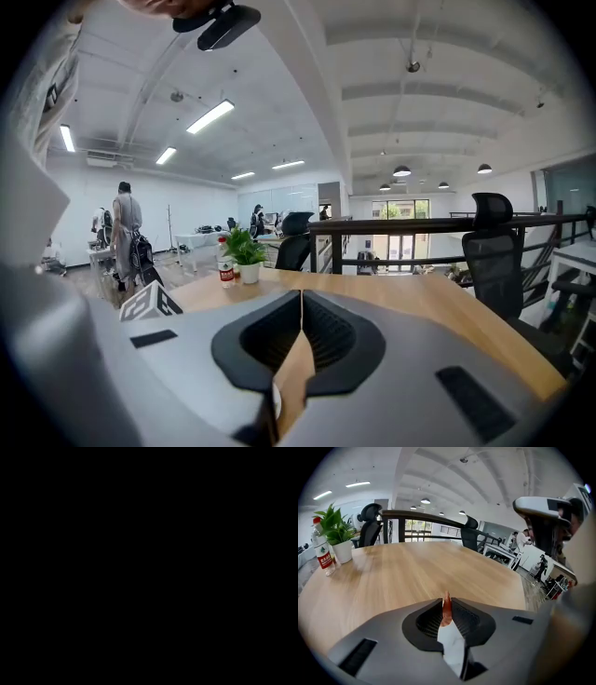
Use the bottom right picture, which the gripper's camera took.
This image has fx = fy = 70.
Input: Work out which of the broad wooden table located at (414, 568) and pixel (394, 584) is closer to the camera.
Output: pixel (394, 584)
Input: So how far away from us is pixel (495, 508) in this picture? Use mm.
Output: approx. 3759 mm
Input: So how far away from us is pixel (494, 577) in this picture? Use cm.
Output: approx. 31.5 cm
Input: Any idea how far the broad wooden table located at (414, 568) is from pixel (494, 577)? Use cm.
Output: approx. 37.6 cm
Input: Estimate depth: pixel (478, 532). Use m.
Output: approx. 1.292 m
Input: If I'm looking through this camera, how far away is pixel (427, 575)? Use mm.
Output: approx. 243 mm
